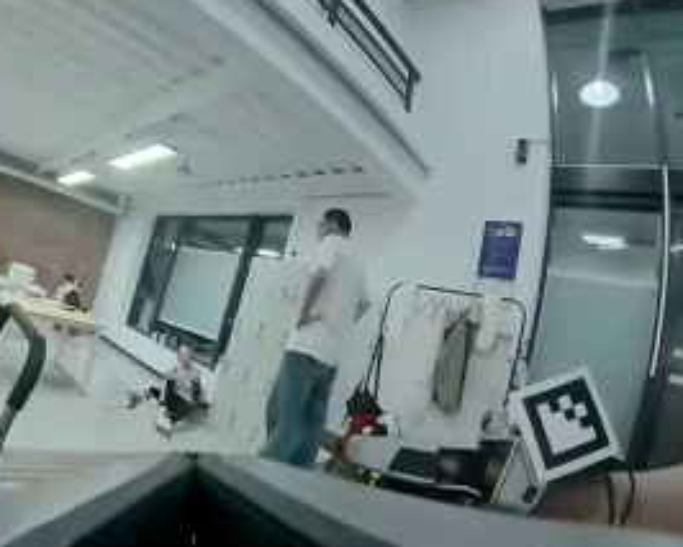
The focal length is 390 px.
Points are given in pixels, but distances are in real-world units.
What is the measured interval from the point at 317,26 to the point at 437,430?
2755 mm

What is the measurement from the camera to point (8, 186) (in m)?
4.10

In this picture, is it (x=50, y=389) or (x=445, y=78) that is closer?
(x=50, y=389)

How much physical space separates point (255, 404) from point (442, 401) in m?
1.64

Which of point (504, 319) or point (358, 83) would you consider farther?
point (504, 319)

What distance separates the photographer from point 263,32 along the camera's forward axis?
6.165 ft

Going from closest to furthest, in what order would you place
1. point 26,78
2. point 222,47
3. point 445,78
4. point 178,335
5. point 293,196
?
point 222,47, point 26,78, point 445,78, point 293,196, point 178,335

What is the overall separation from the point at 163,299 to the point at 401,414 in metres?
3.66

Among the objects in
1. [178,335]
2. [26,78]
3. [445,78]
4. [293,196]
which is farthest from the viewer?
[178,335]

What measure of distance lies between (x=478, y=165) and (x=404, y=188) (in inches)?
25.73

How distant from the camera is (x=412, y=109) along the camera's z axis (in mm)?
3788

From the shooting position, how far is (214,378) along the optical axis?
14.225ft

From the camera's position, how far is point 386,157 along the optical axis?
302.1 centimetres

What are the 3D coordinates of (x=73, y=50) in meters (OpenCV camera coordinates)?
(-1.866, -1.742, 2.158)

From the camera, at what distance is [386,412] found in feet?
10.01

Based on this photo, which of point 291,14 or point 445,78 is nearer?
point 291,14

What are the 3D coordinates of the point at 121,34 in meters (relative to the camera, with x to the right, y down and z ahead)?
(-1.347, -1.657, 2.053)

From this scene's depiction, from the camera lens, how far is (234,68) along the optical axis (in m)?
2.29

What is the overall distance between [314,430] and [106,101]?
329.9cm

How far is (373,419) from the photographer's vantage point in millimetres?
2956

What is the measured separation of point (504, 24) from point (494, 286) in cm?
246.5

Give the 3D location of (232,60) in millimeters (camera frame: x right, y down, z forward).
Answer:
(-546, -1230, 1995)

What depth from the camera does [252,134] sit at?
339.6cm
